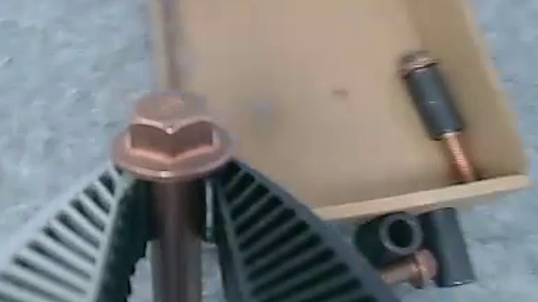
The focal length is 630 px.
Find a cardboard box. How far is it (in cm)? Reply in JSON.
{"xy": [289, 14], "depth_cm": 36.3}
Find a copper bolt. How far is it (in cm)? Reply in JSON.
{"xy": [170, 145], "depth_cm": 10.9}
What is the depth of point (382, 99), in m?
0.348
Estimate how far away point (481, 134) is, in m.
0.325
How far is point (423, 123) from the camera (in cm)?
34.5
